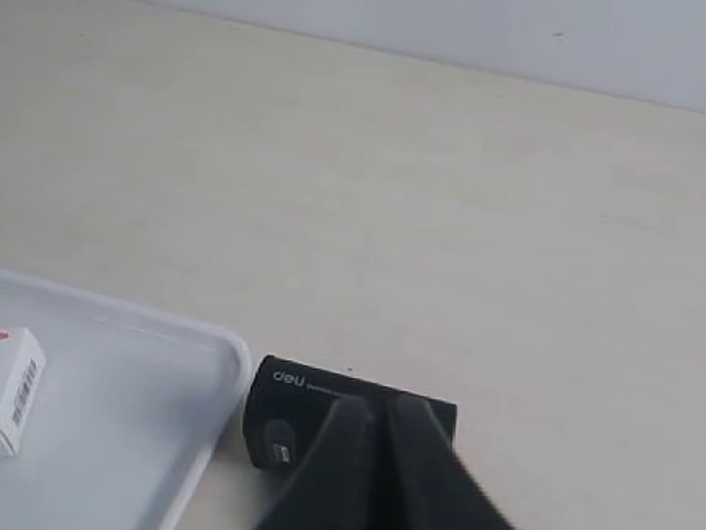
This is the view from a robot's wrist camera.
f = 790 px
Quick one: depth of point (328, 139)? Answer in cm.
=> 58.6cm.
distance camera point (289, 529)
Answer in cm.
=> 8.2cm.
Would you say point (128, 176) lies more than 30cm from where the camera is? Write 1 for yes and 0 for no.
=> 1
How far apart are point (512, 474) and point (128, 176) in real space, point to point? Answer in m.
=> 0.330m.
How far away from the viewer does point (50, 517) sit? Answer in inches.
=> 15.4in.
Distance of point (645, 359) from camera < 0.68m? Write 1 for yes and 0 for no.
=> 1
